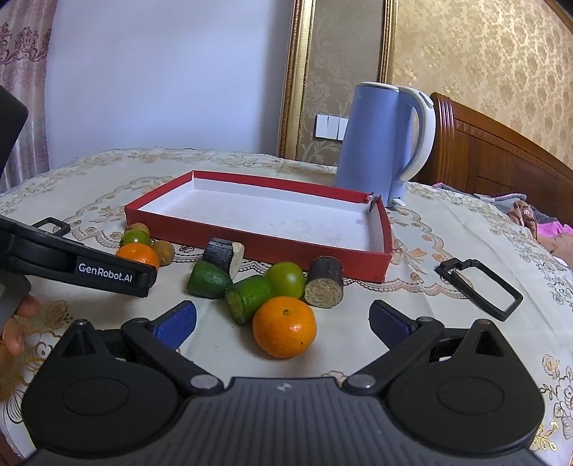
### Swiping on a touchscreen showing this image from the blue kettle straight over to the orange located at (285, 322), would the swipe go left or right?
Left.

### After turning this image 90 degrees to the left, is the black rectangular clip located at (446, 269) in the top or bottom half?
Top.

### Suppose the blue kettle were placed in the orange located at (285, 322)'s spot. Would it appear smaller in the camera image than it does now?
No.

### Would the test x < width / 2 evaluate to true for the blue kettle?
No.

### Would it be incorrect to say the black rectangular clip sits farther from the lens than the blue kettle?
Yes.

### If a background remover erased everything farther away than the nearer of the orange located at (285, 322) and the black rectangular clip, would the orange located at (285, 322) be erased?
No.

